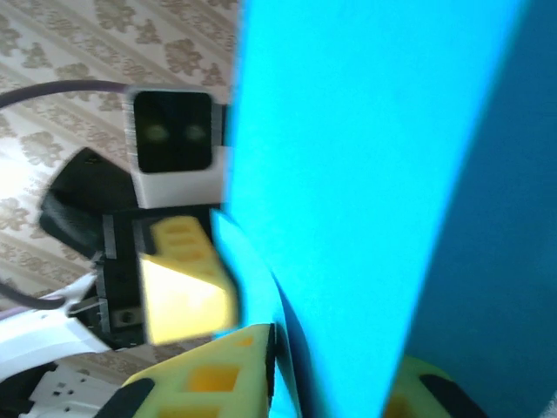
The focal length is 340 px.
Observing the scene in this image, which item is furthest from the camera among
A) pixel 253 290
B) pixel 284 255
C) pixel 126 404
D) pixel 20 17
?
pixel 20 17

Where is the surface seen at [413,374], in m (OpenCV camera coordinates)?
(0.025, 0.031, 0.063)

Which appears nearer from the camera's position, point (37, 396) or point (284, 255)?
point (284, 255)

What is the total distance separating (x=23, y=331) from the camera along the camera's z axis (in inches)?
11.79

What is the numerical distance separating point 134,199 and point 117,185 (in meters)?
0.015

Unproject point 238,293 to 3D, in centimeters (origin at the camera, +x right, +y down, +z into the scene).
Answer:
(-1.5, 3.0, 11.8)

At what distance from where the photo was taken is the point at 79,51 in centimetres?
60.5

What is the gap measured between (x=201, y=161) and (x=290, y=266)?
11.9 centimetres

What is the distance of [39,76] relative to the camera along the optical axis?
60.1 cm

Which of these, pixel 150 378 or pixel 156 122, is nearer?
pixel 150 378

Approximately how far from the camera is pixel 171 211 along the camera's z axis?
180mm

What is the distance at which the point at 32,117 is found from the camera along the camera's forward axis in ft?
1.980

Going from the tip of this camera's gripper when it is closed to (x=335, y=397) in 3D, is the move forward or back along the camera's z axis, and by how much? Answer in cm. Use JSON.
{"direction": "back", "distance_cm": 3.5}

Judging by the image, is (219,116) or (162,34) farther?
(162,34)

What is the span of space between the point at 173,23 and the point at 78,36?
0.549 ft

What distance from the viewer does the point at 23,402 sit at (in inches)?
14.63

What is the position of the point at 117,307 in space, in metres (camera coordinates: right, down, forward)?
(-0.087, 0.053, 0.179)

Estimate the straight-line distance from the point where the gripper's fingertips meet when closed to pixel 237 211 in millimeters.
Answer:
48

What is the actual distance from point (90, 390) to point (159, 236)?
0.382m

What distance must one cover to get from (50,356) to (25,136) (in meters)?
0.466

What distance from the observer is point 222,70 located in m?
0.659

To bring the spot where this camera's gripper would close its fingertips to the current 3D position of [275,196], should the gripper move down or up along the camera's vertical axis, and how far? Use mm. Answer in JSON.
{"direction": "up", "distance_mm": 39}

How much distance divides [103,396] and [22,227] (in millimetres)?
409

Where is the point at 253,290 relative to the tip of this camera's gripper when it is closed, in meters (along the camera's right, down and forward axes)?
(-0.009, -0.011, 0.010)

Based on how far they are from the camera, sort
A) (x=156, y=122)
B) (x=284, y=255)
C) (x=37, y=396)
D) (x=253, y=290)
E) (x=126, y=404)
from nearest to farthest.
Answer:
1. (x=126, y=404)
2. (x=284, y=255)
3. (x=253, y=290)
4. (x=156, y=122)
5. (x=37, y=396)

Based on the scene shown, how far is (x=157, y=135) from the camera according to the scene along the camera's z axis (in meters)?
0.168

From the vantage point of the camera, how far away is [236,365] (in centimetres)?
6.9
